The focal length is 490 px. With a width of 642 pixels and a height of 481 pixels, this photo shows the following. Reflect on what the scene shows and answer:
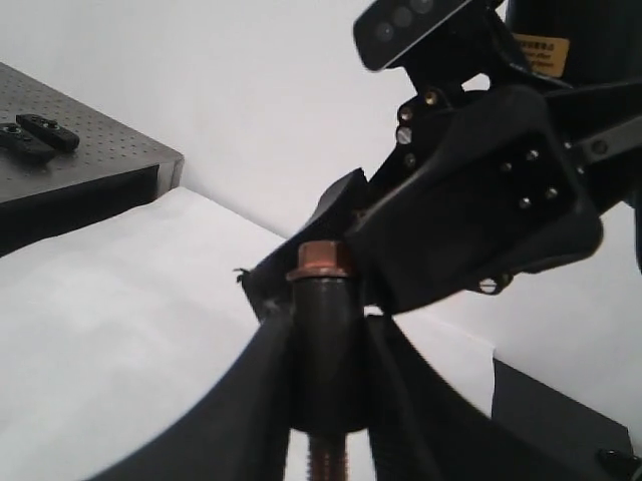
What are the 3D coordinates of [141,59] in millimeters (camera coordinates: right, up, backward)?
(-311, 277, -864)

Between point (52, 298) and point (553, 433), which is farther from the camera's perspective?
point (553, 433)

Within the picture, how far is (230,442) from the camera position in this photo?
2.65 inches

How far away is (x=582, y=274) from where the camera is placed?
683mm

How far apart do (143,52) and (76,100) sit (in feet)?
0.64

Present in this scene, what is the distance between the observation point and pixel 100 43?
2.913ft

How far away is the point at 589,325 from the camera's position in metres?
0.70

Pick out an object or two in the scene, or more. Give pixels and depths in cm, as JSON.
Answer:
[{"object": "black sleeve", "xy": [323, 351], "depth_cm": 10.8}]

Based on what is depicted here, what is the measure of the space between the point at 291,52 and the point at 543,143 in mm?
662

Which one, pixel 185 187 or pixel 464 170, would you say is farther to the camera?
pixel 185 187

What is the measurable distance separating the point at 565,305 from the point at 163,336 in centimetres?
54.3

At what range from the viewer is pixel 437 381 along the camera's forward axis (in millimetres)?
85

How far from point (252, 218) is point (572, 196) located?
29.95 inches

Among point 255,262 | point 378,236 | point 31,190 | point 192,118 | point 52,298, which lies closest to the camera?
point 378,236

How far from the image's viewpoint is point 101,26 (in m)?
0.88

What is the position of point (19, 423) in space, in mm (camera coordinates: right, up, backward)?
(-255, -173, -422)

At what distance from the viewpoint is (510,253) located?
0.14m

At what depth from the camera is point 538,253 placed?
13.4 centimetres
